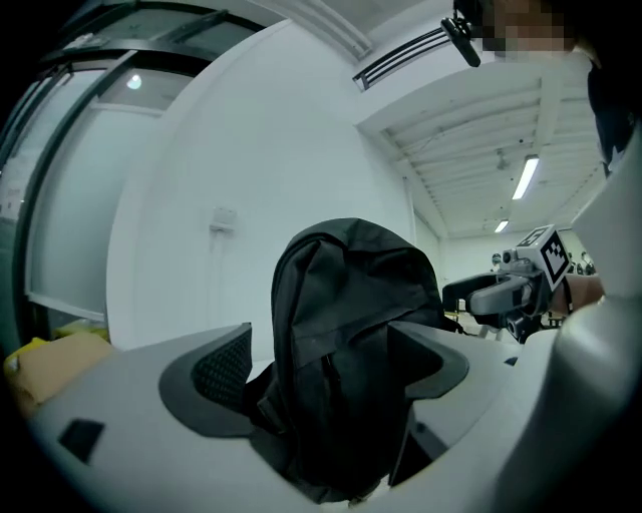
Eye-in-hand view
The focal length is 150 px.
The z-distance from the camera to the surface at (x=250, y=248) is fifty-three centimetres.
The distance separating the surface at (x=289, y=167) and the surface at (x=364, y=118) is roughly one hundred six centimetres.
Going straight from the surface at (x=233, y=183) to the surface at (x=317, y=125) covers seventy-three centimetres.
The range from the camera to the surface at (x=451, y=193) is two hundred thirty-one centimetres.
